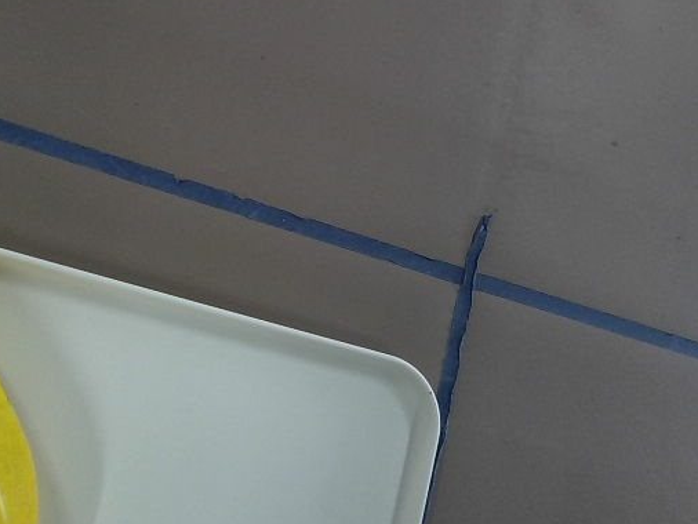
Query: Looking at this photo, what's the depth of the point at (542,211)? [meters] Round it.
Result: 0.38 meters
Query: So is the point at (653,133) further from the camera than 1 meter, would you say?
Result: nope
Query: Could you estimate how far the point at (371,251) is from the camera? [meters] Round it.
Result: 0.35 meters
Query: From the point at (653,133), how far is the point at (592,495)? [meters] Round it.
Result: 0.23 meters
